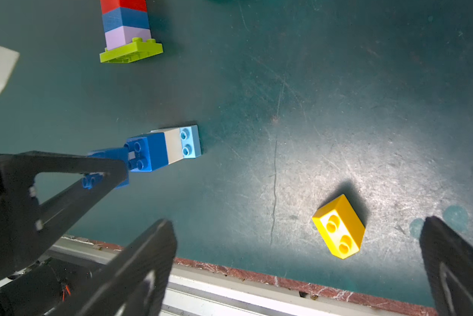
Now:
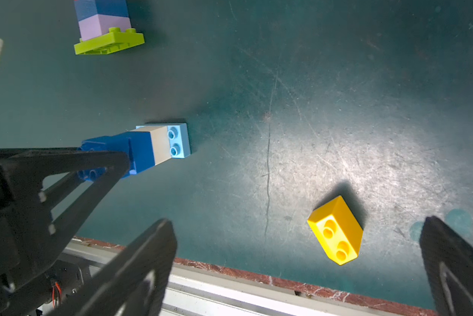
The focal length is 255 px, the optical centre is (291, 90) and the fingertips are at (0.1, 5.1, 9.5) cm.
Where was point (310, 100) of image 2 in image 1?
[314, 103]
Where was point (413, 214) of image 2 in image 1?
[412, 211]
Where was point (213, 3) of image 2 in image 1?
[227, 15]
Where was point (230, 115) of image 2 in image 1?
[240, 118]
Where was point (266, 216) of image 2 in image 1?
[273, 216]
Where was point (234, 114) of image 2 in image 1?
[244, 117]
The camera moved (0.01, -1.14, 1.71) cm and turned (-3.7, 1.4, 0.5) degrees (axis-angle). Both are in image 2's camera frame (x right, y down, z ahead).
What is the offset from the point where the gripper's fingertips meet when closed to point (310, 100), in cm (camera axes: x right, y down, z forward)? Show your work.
Match in image 1: (314, 103)
Lens distortion: small
Corrected for the turn = (314, 103) rotated by (3.7, -1.4, -0.5) degrees = (308, 86)
Parallax in y = 86 − 100 = -14 px
Pixels from centre = 86 − 90 = -4 px
Depth = (focal length × move down − pixels from centre × move ahead) ÷ parallax = (255 × (-1.14) − (-4) × 1.71) ÷ (-14) = (-290.7 − (-6.84)) ÷ (-14) = -283.86 ÷ (-14) = 20.3 cm
Right of the camera = (x − centre x) × depth ÷ focal length = (310 − 291) × 20.3 ÷ 255 = 1.5 cm
Down from the camera = (y − centre y) × depth ÷ focal length = (100 − 90) × 20.3 ÷ 255 = 0.8 cm
Offset = (right, down, depth) − fingertips = (1.5, 0.8, 20.3) − (0.1, 5.1, 9.5) = (1.4, -4.3, 10.8) cm
Between the fingers? no
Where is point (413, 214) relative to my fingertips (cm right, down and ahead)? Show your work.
Match in image 1: (412, 211)
Lens distortion: small
Corrected for the turn = (412, 211) rotated by (3.7, -1.4, -0.5) degrees = (402, 189)
Parallax in y = 189 − 214 = -25 px
Pixels from centre = 189 − 90 = 99 px
Depth = (focal length × move down − pixels from centre × move ahead) ÷ parallax = (255 × (-1.14) − 99 × 1.71) ÷ (-25) = (-290.7 − 169.29) ÷ (-25) = -459.99 ÷ (-25) = 18.4 cm
Right of the camera ≈ 8.8 cm
Down from the camera ≈ 8.3 cm
Offset = (right, down, depth) − fingertips = (8.8, 8.3, 18.4) − (0.1, 5.1, 9.5) = (8.7, 3.2, 8.9) cm
Between the fingers? no
